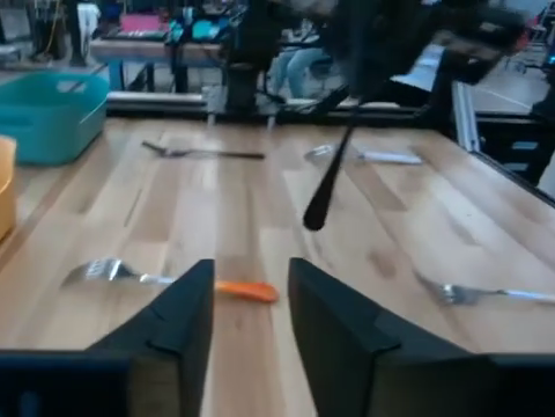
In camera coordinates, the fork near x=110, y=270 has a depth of 32.1 cm.
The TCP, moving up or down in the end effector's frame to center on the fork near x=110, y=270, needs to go 10.1 cm down.
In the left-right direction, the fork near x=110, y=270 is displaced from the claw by 10.7 cm to the left.
